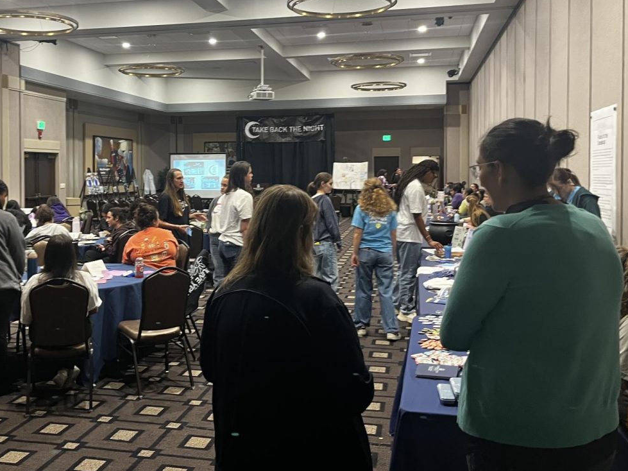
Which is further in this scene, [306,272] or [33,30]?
[33,30]

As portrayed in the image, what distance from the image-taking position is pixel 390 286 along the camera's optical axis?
5.86 m

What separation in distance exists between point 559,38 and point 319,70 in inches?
498

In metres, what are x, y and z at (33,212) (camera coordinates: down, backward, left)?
(-0.41, -11.42, 5.07)

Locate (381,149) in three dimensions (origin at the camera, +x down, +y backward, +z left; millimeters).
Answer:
(-2890, -21603, -2271)

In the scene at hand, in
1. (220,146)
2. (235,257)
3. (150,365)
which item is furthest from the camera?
(220,146)

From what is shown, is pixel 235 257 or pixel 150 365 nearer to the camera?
pixel 150 365

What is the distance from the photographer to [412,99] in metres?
18.4

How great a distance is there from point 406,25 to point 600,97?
27.2 feet

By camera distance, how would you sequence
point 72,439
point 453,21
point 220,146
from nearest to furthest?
point 72,439 < point 453,21 < point 220,146

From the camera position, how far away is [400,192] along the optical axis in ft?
20.1

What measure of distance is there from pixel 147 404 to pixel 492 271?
342 centimetres

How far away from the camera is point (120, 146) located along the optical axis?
63.1 feet

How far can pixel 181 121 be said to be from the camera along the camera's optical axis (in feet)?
73.0

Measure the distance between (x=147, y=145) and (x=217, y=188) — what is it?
3.63m

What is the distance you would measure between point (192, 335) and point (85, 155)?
1282cm

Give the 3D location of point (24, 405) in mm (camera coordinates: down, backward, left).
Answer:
(1140, -4195, 1942)

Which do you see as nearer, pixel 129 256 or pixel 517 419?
pixel 517 419

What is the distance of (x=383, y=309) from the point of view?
594 centimetres

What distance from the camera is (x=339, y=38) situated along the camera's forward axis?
13858mm

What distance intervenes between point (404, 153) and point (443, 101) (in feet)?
11.7

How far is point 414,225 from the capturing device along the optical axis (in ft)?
20.0

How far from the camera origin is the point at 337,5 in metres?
8.54
